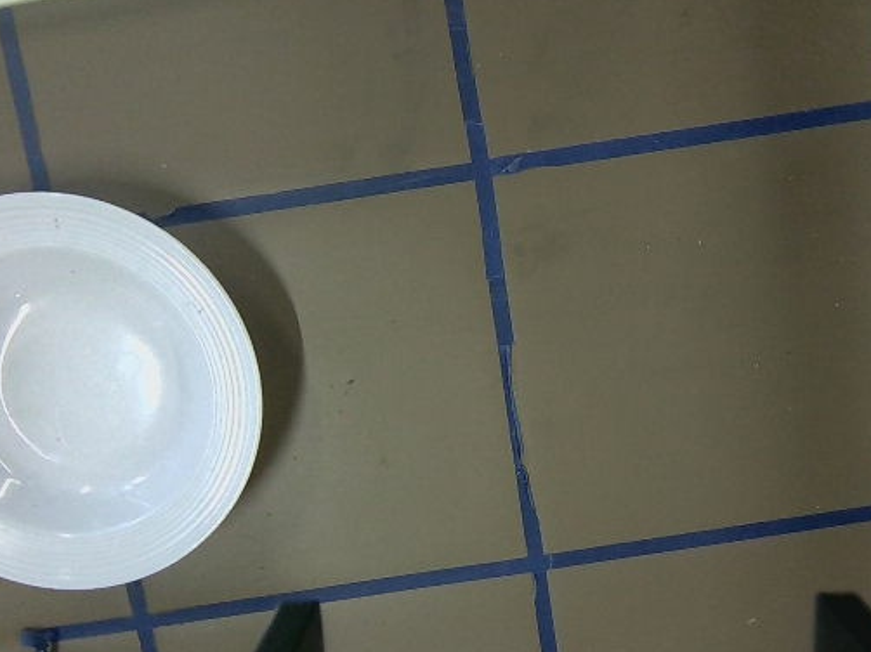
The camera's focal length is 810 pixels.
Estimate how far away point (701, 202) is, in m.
0.47
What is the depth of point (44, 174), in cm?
45.7
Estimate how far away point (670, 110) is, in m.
0.46
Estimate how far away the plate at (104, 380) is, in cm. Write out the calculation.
True size ≈ 21.7 cm
Opposite edges: (103, 203), (103, 585)
Apparent size = 585 − 203 = 382 px
Distance = focal length × true size / apparent size = 810 × 21.7 / 382 = 46.0 cm
